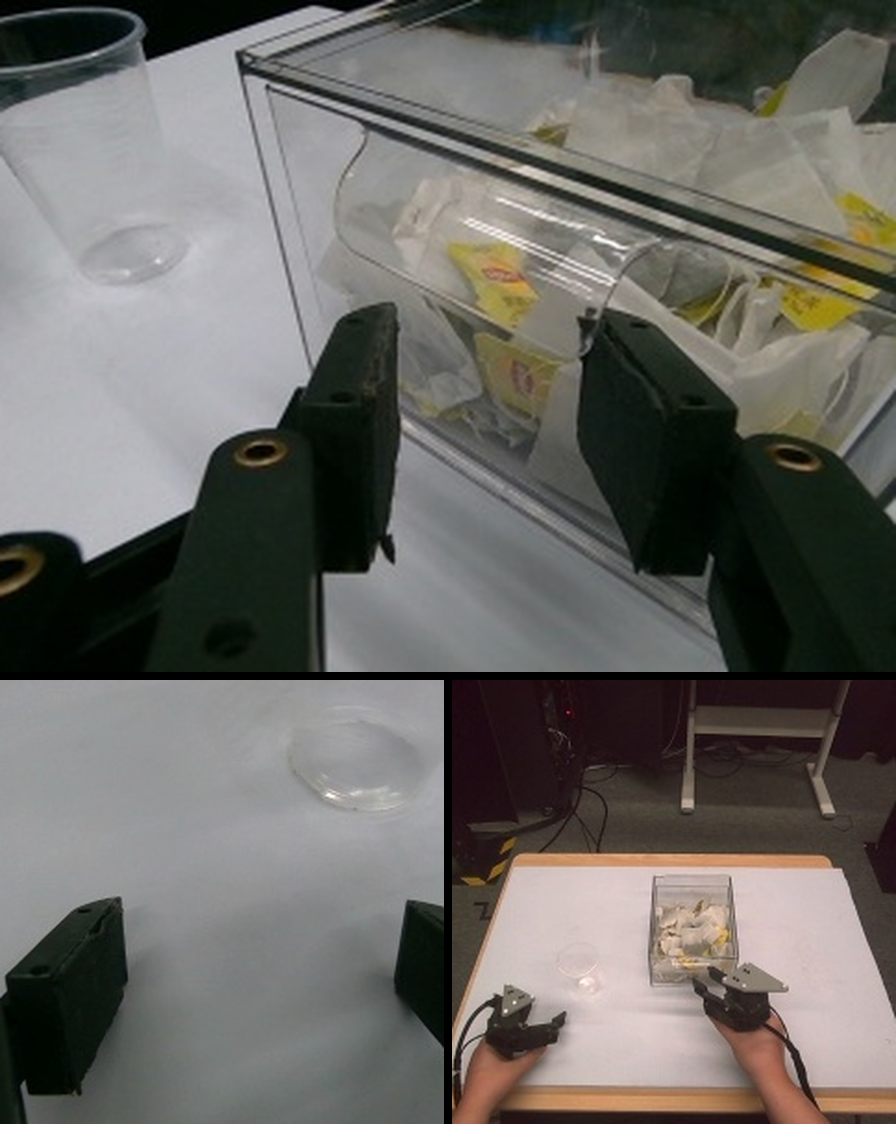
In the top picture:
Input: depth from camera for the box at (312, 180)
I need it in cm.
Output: 15.6cm
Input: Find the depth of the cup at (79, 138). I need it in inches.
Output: 8.4in
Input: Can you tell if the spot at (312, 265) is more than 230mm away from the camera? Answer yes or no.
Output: no
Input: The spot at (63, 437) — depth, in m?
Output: 0.202m
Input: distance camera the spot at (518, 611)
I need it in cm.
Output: 15.9cm
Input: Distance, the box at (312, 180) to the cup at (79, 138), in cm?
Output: 11.7cm
